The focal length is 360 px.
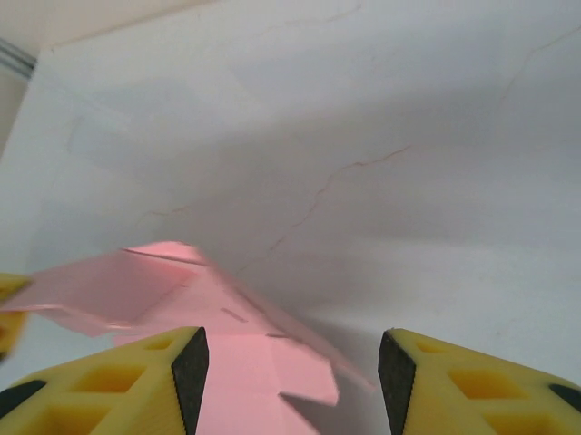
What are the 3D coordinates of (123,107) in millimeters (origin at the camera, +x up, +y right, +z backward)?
(155, -232, -497)

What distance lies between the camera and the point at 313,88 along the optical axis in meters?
0.354

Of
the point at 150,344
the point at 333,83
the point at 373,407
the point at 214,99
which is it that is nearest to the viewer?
the point at 150,344

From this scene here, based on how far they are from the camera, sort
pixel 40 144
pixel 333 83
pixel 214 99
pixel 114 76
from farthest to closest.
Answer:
pixel 40 144, pixel 114 76, pixel 214 99, pixel 333 83

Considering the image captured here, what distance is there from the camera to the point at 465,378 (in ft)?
0.233

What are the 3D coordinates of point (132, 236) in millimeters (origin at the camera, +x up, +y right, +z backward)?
(-22, -183, -417)

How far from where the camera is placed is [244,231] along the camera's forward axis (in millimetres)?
346

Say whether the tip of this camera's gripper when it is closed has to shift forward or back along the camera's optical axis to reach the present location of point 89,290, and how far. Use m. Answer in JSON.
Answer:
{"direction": "forward", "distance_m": 0.054}

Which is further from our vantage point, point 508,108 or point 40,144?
point 40,144

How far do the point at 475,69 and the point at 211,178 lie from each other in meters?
0.266

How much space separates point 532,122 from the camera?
0.256m

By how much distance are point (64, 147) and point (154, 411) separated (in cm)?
59.1

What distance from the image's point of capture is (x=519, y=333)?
8.95 inches

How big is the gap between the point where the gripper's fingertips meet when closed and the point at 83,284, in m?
0.105

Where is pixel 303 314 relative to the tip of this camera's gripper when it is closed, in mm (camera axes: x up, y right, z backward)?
(-47, 11, -203)

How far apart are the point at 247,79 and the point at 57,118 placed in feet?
1.222

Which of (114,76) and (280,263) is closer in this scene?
(280,263)

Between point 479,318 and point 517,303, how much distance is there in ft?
0.084

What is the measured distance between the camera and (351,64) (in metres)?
0.340

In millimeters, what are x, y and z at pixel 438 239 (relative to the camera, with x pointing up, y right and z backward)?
(-16, 112, -264)

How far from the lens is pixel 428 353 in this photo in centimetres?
7.5

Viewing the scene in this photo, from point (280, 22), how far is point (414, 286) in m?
0.321

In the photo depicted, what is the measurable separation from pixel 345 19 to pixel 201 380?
1.210 ft

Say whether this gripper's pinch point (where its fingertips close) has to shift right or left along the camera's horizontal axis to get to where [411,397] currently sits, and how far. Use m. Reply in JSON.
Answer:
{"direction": "right", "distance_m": 0.024}

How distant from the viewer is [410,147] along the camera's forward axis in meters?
0.293

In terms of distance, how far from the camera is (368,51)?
13.24 inches
